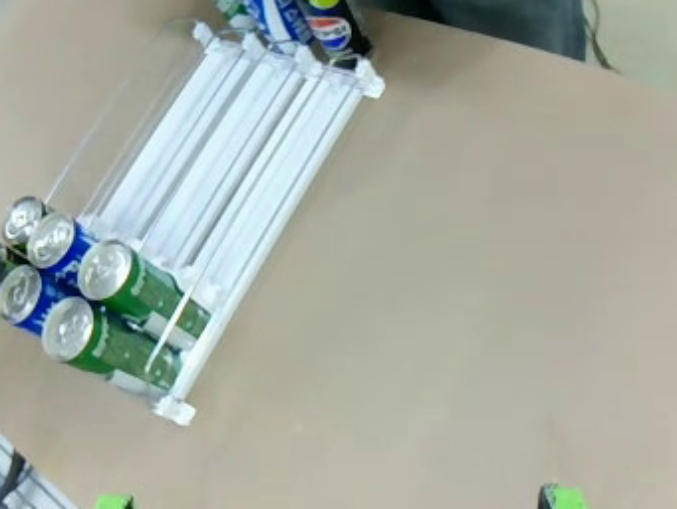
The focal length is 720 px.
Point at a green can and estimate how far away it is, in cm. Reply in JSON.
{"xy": [82, 339], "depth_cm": 52.6}
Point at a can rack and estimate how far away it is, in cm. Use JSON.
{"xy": [201, 189], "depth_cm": 71.7}
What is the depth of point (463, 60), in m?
0.68
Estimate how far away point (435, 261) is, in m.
0.61
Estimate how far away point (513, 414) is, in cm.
54.1
